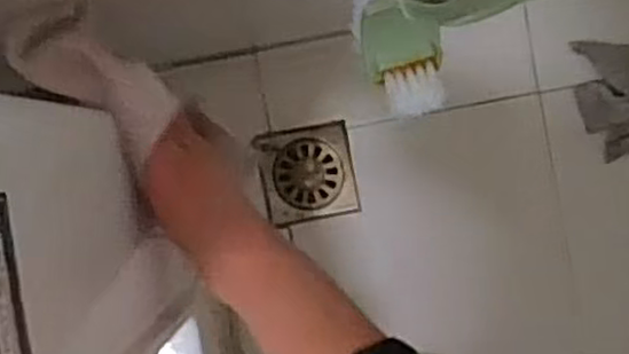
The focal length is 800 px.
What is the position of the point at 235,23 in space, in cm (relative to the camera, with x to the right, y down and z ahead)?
(-8.6, -16.6, 86.0)

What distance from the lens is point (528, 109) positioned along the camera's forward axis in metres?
0.877

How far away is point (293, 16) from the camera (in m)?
0.863

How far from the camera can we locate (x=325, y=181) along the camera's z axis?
897 millimetres

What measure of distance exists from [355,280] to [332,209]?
83 millimetres

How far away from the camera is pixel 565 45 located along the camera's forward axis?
892 mm

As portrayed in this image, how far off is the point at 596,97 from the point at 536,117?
0.229 ft

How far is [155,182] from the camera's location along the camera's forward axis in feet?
1.349

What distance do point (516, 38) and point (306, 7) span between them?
0.756ft

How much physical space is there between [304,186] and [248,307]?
0.496 meters

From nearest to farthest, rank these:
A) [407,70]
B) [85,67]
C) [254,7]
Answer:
[85,67]
[407,70]
[254,7]

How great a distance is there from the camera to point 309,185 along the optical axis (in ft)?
2.943

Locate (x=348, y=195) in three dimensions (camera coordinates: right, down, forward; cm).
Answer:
(3.8, 2.0, 89.5)

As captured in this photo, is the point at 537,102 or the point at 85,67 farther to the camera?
the point at 537,102

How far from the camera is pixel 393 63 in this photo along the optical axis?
1.633 ft

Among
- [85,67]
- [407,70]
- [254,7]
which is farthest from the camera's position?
[254,7]

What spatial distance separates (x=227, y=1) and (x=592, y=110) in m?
0.417

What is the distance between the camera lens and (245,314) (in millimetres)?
405

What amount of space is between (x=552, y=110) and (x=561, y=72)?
0.044 m

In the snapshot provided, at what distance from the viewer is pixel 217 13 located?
2.797ft

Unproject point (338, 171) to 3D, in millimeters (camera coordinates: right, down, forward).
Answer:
(27, -6, 895)

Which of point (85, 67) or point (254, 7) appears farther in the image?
point (254, 7)

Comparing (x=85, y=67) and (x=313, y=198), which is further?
(x=313, y=198)
